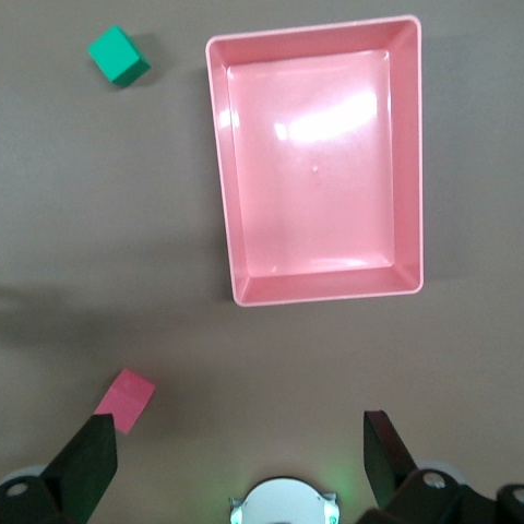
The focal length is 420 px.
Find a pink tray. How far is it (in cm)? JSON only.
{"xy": [314, 296], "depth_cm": 55.0}
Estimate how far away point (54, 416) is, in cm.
70.9
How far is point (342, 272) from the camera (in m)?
0.626
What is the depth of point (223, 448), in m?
0.713
